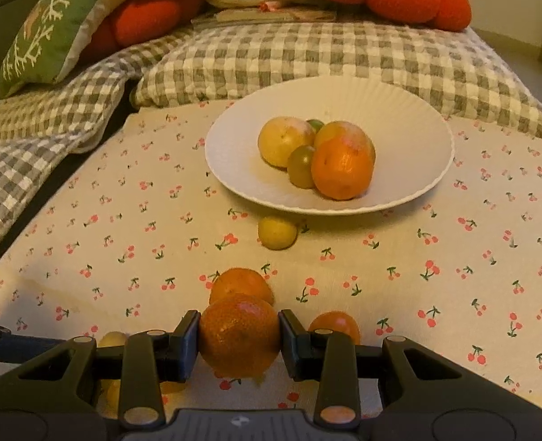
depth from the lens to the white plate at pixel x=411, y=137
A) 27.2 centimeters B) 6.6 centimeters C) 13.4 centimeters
A
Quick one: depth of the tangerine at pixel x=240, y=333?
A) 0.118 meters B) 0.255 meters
A
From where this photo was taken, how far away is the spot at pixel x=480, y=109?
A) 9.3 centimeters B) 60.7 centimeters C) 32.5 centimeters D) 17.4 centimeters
C
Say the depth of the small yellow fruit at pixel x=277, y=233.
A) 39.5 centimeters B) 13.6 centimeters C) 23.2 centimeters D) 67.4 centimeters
C
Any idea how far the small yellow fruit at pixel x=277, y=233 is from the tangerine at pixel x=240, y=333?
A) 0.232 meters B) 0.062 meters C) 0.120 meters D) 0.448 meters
C
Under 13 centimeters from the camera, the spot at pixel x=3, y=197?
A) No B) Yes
A
